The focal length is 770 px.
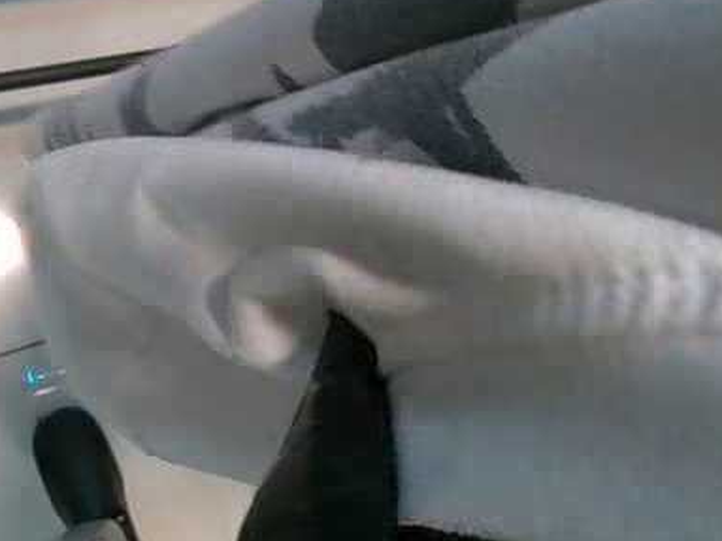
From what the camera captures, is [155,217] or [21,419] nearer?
[155,217]

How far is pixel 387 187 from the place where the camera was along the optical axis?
71mm

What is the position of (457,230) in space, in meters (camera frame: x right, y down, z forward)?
(0.008, -0.003, 0.066)

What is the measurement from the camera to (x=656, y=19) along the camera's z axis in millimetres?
67

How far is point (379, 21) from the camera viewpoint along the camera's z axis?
0.090 meters

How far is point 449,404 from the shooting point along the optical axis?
0.067 meters

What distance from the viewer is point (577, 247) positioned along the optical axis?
0.061 metres

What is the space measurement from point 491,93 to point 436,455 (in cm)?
3.4

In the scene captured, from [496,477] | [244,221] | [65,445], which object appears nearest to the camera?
[496,477]

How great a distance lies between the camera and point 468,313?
0.067m

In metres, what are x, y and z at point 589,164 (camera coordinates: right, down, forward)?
(0.020, -0.009, 0.069)

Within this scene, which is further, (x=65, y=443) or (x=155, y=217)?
(x=65, y=443)

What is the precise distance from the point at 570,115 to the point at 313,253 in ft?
0.094

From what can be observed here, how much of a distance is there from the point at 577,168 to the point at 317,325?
32 millimetres

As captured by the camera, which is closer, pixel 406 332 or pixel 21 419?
pixel 406 332

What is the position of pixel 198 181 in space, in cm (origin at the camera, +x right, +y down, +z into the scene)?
(-2.0, -1.1, 9.2)

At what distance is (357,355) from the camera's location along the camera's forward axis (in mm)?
74

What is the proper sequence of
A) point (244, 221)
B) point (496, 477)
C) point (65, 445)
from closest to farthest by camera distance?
1. point (496, 477)
2. point (244, 221)
3. point (65, 445)

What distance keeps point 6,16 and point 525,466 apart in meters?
0.748

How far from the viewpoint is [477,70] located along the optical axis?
0.074 metres

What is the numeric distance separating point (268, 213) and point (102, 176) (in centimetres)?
4.1

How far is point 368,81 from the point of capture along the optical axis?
8.9 centimetres
